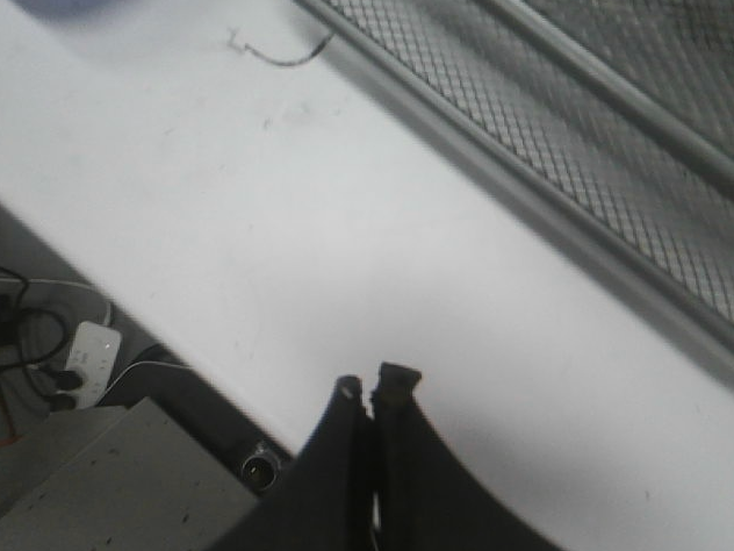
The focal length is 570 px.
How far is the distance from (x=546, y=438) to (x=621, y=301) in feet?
0.19

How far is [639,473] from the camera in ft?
0.69

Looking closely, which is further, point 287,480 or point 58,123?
point 58,123

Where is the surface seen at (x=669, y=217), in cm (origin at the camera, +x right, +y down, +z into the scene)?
(11.1, -2.1, 21.2)

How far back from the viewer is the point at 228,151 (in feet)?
0.74

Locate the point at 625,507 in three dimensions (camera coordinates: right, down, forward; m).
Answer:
(0.094, 0.084, 0.212)

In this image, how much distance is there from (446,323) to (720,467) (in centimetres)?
10.9

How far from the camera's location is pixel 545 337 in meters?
0.21

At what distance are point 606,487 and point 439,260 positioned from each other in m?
0.10

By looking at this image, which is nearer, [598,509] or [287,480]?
[287,480]

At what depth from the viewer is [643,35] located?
0.675 ft

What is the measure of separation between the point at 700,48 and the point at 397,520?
8.24 inches

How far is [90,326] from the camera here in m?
1.00

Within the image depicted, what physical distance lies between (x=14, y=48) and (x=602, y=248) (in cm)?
24.7

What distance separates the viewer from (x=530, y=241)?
21.6 cm

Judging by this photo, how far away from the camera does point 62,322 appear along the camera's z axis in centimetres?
101.9

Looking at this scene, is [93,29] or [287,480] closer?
[287,480]

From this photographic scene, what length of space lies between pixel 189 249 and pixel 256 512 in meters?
0.17

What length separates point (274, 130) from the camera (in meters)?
0.23

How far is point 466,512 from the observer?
69mm

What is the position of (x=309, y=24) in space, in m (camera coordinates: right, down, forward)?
(-0.023, -0.099, 0.225)
